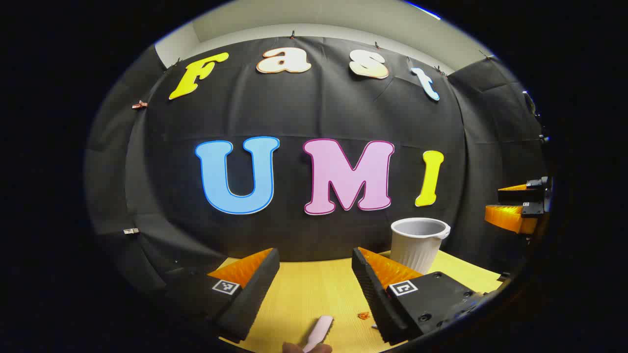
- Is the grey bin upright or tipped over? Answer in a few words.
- Upright
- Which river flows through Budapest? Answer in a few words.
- The Danube
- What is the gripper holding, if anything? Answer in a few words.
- Nothing
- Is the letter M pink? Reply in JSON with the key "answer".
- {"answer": "yes"}
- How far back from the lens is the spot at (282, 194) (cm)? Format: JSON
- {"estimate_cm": 52}
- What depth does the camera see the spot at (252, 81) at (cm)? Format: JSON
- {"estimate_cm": 49}
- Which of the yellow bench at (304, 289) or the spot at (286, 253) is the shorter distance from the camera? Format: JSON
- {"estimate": "yellow bench at (304, 289)"}
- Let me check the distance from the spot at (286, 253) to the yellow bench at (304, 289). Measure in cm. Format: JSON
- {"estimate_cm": 19}
